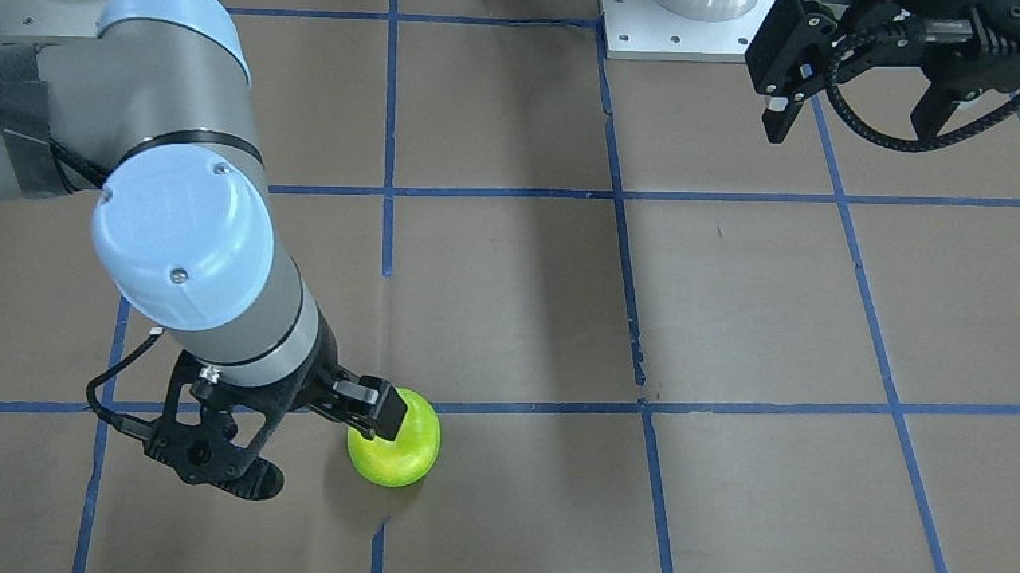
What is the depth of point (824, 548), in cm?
80.7
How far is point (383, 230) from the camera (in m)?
0.95
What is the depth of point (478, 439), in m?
0.84
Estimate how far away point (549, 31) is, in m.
1.09
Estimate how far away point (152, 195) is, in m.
0.42
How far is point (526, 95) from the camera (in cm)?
104.4
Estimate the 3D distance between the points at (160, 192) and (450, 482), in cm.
47.5
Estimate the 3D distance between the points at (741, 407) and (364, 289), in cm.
37.3
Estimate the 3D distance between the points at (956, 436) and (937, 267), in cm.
18.1
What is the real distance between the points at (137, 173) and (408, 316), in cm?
48.9
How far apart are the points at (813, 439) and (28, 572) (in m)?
0.69
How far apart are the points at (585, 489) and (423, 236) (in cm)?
29.5
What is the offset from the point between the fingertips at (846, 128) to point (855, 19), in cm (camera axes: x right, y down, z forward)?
-3.2, -4.1, -8.9
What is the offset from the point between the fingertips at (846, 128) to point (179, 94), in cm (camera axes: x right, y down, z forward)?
-37.0, -0.5, -8.2
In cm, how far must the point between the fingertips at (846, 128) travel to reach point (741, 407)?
38.1
